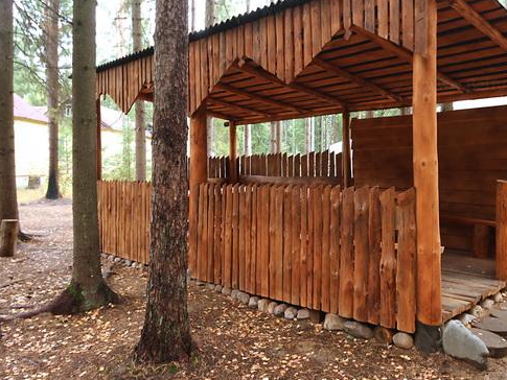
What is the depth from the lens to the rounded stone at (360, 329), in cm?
382.6
